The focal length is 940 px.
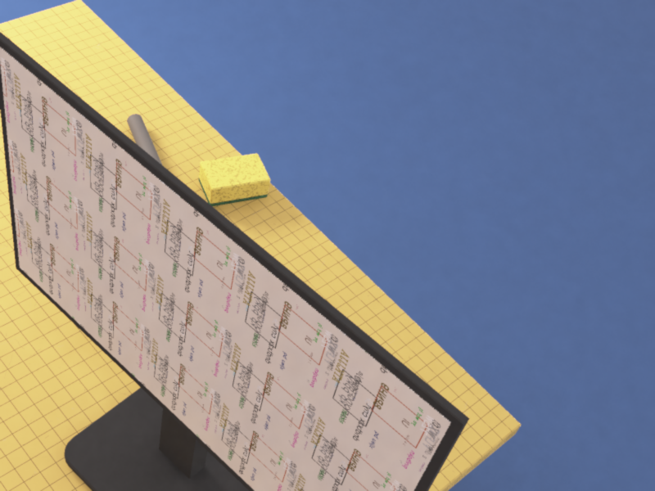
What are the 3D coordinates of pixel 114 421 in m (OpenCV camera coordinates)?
(-0.265, 0.218, 1.166)

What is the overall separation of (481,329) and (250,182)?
3.014ft

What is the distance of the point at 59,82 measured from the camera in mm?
861

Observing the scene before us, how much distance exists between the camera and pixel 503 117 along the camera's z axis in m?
2.71

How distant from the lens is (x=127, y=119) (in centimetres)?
154.0

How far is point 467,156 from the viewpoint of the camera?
8.406 ft

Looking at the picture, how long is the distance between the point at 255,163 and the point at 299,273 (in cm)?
20.1

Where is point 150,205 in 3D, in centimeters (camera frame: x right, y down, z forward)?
(-16.0, -3.6, 84.8)

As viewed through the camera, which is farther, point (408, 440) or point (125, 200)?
point (125, 200)

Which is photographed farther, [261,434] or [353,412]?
[261,434]

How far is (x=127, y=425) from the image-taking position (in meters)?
1.17

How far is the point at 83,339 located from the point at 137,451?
0.615ft

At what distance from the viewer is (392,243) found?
2297mm

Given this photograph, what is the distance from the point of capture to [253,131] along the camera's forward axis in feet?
8.11

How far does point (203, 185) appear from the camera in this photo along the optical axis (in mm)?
1456

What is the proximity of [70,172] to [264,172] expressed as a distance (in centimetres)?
56.3
